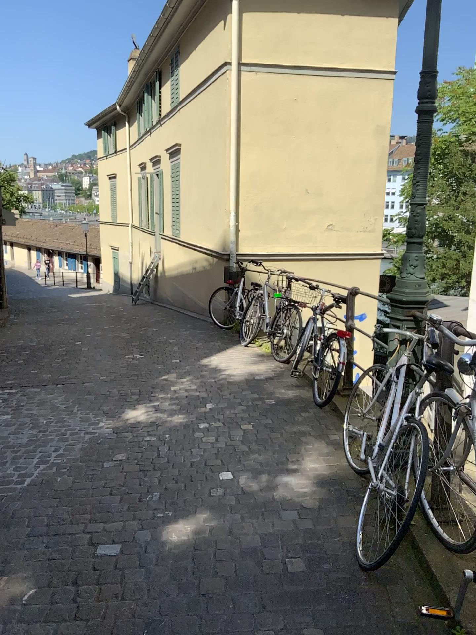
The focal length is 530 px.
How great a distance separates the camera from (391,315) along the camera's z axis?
3.19m

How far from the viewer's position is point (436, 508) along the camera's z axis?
2.60 metres

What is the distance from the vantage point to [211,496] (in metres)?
2.95

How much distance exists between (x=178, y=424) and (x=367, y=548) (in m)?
2.09

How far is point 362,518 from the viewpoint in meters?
2.46

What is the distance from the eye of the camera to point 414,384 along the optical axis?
2.73 meters

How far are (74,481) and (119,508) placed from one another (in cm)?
49

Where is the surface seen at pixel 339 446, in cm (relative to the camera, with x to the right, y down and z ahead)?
(70, 91, 368)

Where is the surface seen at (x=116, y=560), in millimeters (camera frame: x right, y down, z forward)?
(-546, 1092, 2371)

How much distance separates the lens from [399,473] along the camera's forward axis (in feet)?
7.75

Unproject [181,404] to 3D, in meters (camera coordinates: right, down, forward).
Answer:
(-0.51, 0.78, 4.69)

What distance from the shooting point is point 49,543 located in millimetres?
2523

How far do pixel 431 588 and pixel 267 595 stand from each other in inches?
26.0

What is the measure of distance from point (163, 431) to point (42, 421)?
106 centimetres

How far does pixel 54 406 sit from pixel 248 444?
1.94m

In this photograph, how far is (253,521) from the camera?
2.67 metres

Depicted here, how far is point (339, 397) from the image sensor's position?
15.7 ft
